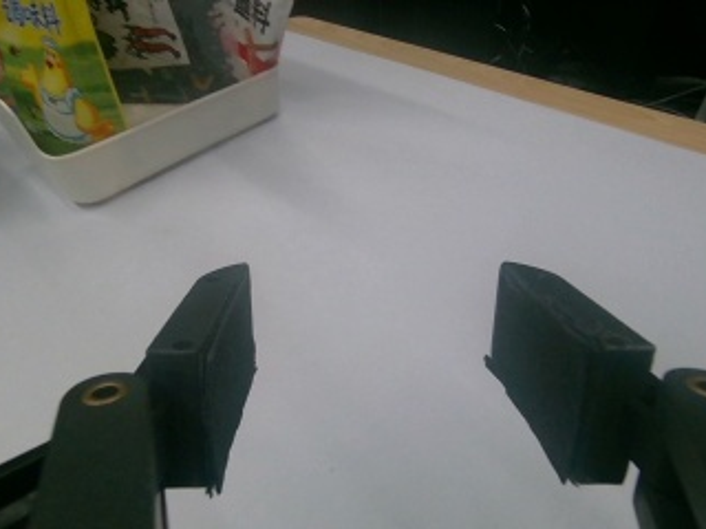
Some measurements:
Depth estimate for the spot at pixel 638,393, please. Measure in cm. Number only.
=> 7.1
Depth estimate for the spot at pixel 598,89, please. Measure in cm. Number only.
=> 180.0
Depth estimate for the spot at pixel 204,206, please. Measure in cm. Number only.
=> 36.7
